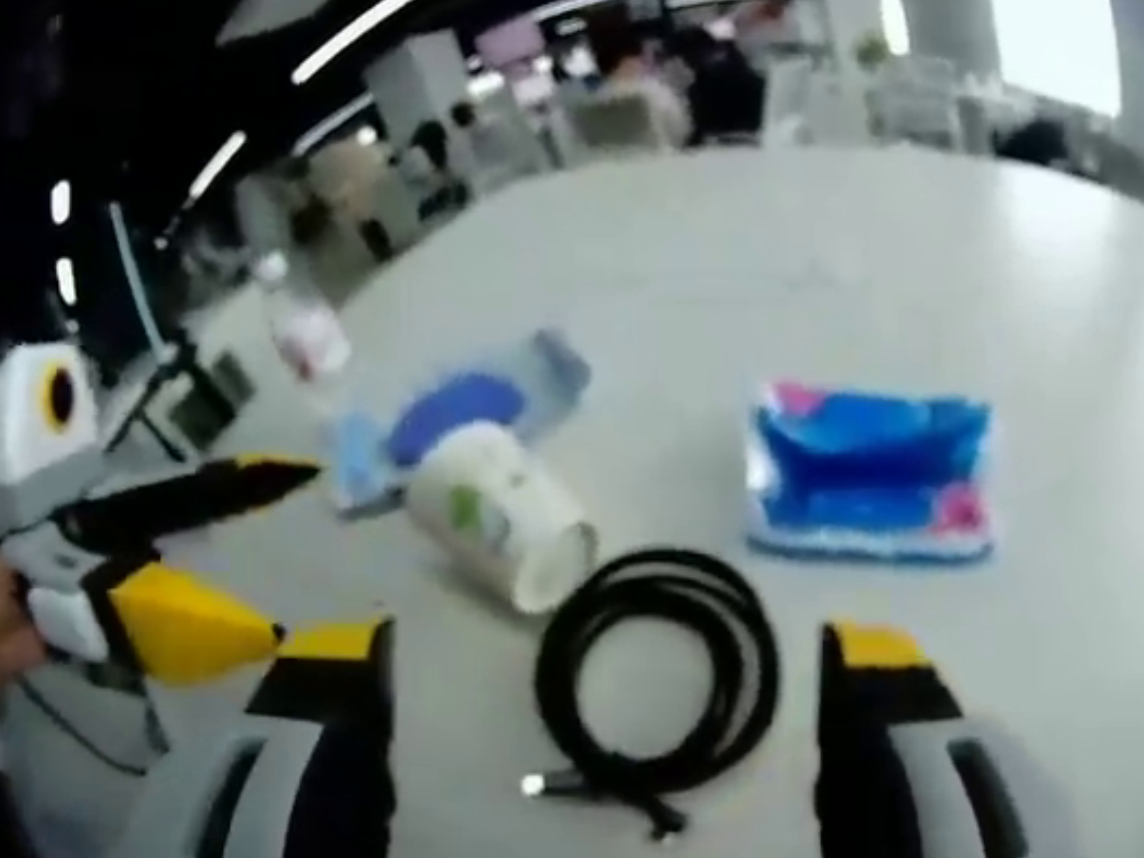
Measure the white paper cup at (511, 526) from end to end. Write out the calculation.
Physical size ~ 9.6 cm
Edges: (433, 448), (574, 589)
Size in the image = sqrt((574 - 433)**2 + (589 - 448)**2) = 199 px
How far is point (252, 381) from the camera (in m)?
1.49
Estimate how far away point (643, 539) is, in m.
0.23
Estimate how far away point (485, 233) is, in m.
0.73
